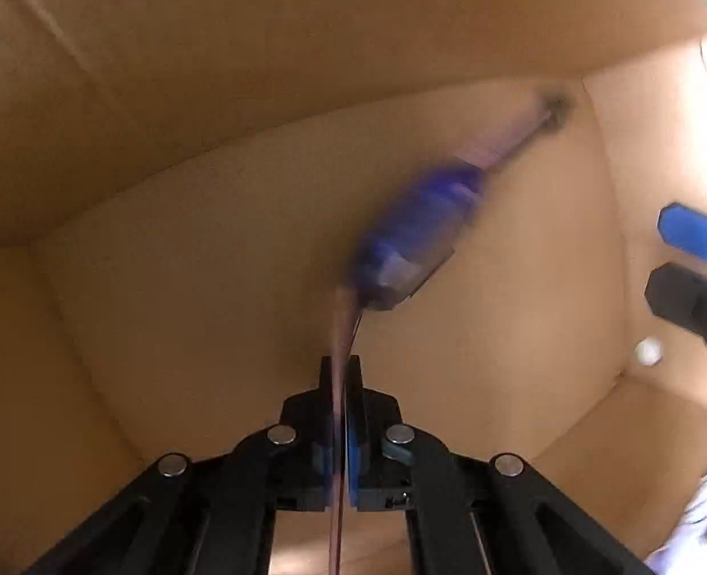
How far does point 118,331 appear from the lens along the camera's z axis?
0.318 ft

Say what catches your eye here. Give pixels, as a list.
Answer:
- pink strap (337, 489)

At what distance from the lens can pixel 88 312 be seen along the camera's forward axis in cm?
9.3

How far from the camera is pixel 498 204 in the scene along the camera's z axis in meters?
0.13

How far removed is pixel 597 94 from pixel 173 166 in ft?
0.71

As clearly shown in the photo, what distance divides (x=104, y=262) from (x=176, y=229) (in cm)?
2.8

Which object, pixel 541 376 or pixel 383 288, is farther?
pixel 541 376

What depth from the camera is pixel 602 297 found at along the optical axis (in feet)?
0.54

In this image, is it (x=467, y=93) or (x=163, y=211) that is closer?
(x=163, y=211)

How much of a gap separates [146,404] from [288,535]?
87mm

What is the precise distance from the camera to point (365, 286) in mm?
109

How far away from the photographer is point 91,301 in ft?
0.30

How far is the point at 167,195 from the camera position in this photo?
97mm

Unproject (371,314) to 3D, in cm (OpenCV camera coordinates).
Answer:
(0.6, 0.9, 12.2)

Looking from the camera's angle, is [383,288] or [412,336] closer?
[383,288]

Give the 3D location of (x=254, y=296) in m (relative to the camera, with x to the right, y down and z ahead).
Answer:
(-0.032, 0.003, 0.110)

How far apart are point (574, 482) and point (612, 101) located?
21.0cm

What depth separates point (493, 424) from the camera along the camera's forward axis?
0.487 ft
